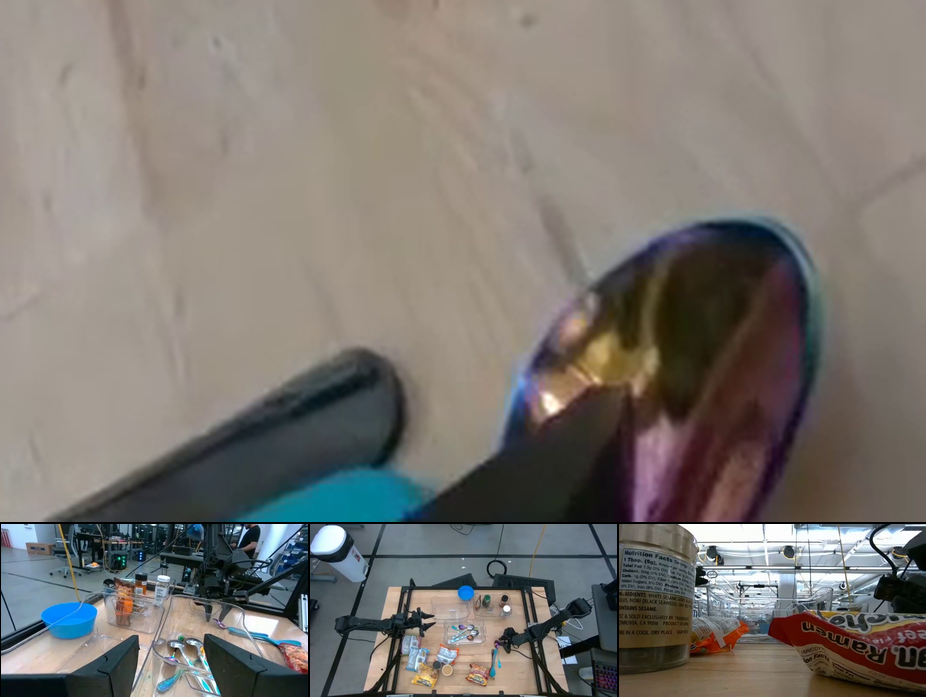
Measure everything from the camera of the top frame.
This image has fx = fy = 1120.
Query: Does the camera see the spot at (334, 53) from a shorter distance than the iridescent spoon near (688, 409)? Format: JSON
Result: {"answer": false}
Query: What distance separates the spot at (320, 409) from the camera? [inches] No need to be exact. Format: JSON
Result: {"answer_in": 6}
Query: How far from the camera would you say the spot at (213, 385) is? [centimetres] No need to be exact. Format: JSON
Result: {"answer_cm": 17}
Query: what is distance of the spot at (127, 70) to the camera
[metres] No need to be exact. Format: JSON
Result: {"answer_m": 0.21}
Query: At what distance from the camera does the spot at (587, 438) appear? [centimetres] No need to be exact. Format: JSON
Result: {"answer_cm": 9}
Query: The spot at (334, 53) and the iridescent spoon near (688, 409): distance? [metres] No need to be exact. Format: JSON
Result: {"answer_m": 0.10}
